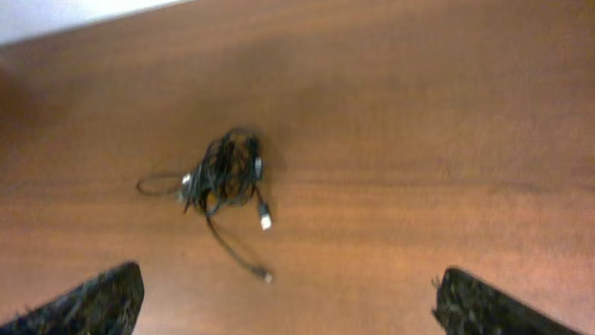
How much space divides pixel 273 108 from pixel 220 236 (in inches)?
7.87

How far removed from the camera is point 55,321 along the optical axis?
60 mm

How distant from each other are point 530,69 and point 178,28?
58.3 cm

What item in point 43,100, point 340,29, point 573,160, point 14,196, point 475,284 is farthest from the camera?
point 43,100

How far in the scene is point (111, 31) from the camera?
66.6 centimetres

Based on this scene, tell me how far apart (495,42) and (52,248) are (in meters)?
0.727

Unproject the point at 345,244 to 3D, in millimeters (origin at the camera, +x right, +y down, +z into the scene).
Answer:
(57, 92, 368)

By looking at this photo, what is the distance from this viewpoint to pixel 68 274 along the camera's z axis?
1.547 feet

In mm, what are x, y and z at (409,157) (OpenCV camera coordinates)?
(137, -12, 381)

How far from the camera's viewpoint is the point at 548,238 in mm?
312

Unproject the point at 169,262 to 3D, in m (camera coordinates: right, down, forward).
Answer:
(-0.179, 0.133, 0.427)

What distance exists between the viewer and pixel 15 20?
715 millimetres

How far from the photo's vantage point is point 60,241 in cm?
49.8

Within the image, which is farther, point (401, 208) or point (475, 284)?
point (401, 208)

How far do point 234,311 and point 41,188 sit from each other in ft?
1.481

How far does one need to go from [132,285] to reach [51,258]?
54.9 centimetres

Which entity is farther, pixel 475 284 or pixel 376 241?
pixel 376 241

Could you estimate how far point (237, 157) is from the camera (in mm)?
451

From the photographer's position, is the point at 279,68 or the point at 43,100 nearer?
the point at 279,68

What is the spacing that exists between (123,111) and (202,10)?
9.70 inches

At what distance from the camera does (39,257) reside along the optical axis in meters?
0.501

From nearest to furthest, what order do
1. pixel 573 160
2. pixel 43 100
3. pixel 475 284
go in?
pixel 475 284, pixel 573 160, pixel 43 100

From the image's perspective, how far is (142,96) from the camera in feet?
1.839
